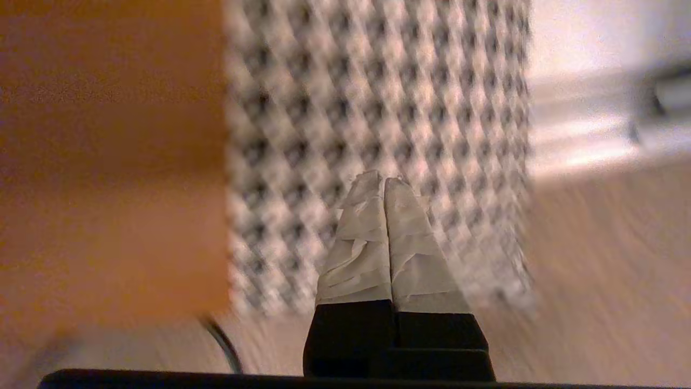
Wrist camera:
Q: Tell me how far into the scene the spot at pixel column 628, row 362 sits, measured from the camera.
A: Roughly 57.4 cm from the viewpoint.
Q: What depth does the camera see the spot at pixel column 631, row 145 at?
A: Approximately 45.7 cm.
Q: In the actual world, the spot at pixel column 630, row 265 is how far from the spot at pixel column 568, row 189?
A: Straight line: 18.9 cm.
Q: Estimate depth: the spot at pixel column 630, row 265.
A: 58.1 cm or so.
Q: What's the straight distance from the spot at pixel column 631, row 145 over to the spot at pixel column 628, row 317?
A: Best guess: 30.8 cm.
Q: How far does the camera sit from the spot at pixel column 65, row 342?
A: The depth is 33.0 cm.
Q: Measure how far the spot at pixel column 608, row 334 and the spot at pixel column 628, row 362 are from each other.
A: roughly 7.0 cm
Q: What's the depth of the spot at pixel column 568, row 189 in this frame?
A: 53.5 cm, roughly.
